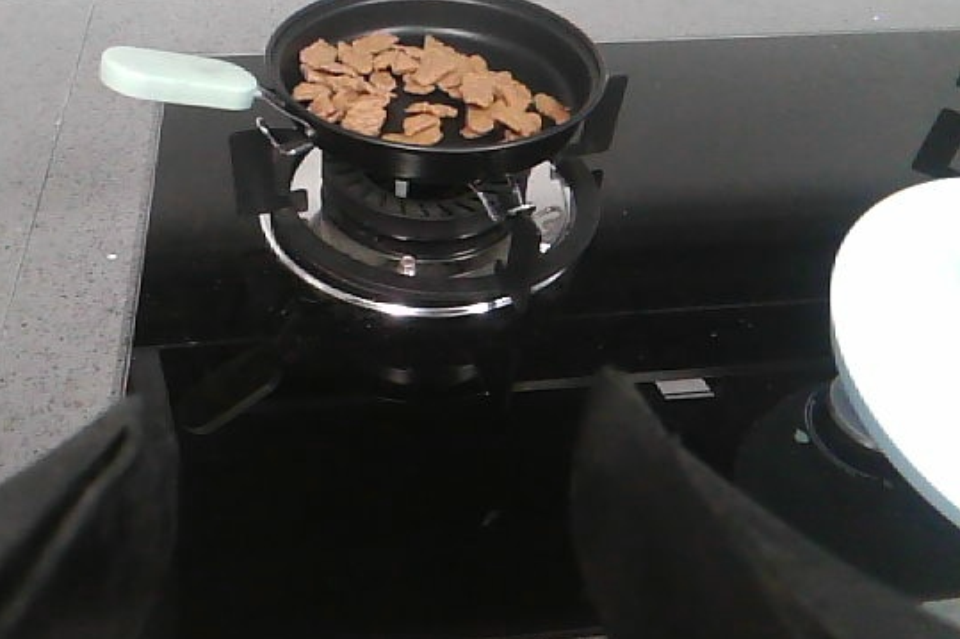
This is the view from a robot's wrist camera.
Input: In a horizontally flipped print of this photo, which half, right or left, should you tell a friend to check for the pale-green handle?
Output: right
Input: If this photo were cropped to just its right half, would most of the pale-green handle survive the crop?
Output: no
